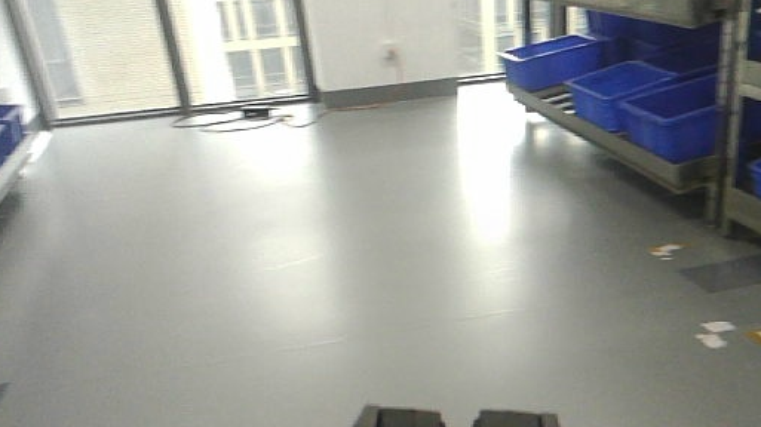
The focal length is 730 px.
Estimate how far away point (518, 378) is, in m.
1.736
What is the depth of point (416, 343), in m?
1.917
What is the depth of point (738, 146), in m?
2.420
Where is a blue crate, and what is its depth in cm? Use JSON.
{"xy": [620, 76], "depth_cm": 331.1}
